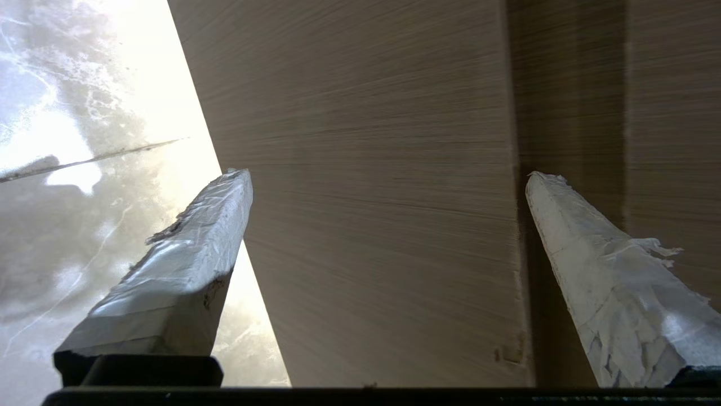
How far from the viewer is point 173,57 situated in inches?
18.49
